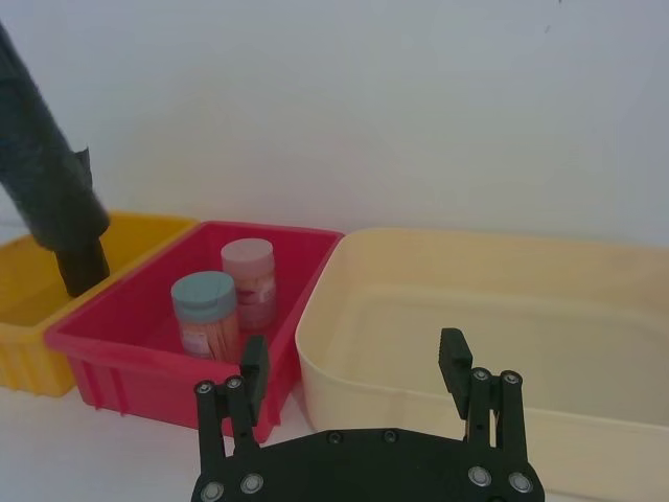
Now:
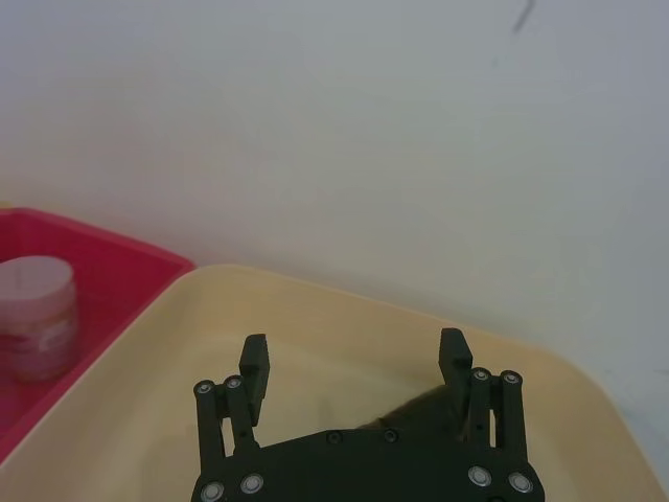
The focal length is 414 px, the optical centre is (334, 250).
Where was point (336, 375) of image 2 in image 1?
[473, 303]
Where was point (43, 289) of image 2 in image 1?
[259, 253]
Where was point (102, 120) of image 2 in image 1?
[250, 147]
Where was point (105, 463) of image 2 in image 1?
[327, 368]
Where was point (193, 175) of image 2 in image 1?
[323, 173]
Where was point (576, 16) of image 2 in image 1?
out of view
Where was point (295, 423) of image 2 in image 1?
hidden
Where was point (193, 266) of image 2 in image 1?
[343, 234]
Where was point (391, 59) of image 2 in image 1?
[467, 43]
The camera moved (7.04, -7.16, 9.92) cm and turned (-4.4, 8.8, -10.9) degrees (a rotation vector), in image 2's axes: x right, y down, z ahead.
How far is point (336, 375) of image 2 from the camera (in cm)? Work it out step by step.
Same point in image 1: (473, 303)
Lens distortion: small
Corrected for the turn = (473, 303) rotated by (4.4, -8.8, 10.9) degrees = (396, 288)
Parallax in y = 288 - 375 = -87 px
Pixels from centre = 288 - 250 = 38 px
Depth = (focal length * move down - pixels from centre * move ahead) / parallax = (414 * (-7.16) - 38 * 9.92) / (-87) = (-2964.24 - 376.96) / (-87) = -3341.2 / (-87) = 38.4 cm
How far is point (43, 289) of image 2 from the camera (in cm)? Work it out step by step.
Same point in image 1: (259, 253)
Lens distortion: small
Corrected for the turn = (259, 253) rotated by (4.4, -8.8, 10.9) degrees = (195, 200)
Parallax in x = 195 - 43 = 152 px
Pixels from centre = 195 - 334 = -139 px
Depth = (focal length * move right - pixels from centre * move ahead) / parallax = (414 * 7.04 - (-139) * 9.92) / 152 = (2914.56 - (-1378.88)) / 152 = 4293.44 / 152 = 28.2 cm
